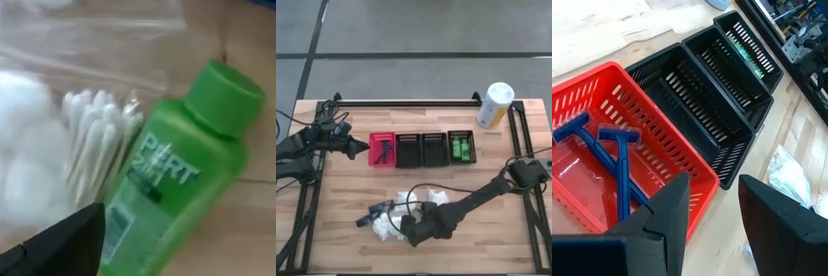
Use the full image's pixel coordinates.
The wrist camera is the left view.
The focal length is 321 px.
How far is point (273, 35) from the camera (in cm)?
10.3
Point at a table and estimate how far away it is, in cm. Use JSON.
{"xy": [273, 274], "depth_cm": 14.0}
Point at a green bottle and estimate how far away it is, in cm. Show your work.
Location: (174, 182)
Edge pixels: (130, 150), (215, 200)
Size in pixels = √((215 - 130)² + (200 - 150)²) = 99 px
True size ≈ 3.5 cm
Distance from the camera = focal length · true size / size in pixels = 321 · 3.5 / 99 = 11.3 cm
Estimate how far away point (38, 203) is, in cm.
12.5
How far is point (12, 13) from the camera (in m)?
0.115
